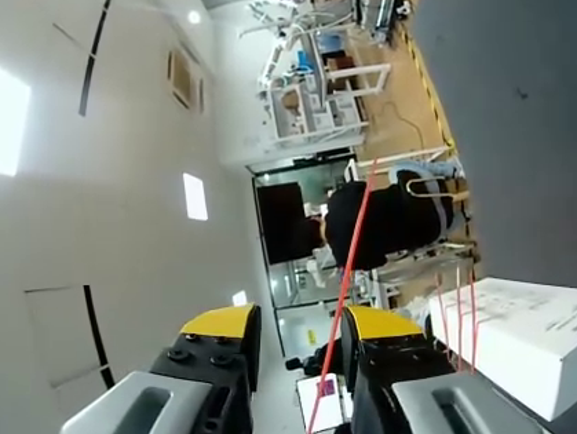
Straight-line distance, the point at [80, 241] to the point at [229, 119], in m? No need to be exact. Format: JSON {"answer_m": 3.7}
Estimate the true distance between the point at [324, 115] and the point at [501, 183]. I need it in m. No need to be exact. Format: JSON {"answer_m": 4.4}
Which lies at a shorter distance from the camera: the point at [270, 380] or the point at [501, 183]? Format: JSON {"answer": "point at [501, 183]"}
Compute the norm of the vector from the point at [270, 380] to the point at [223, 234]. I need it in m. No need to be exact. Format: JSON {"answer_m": 2.9}
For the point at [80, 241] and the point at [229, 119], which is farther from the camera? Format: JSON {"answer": "point at [229, 119]"}
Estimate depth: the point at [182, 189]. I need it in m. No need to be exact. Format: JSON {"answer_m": 3.4}
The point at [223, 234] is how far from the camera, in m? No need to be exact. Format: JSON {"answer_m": 4.6}
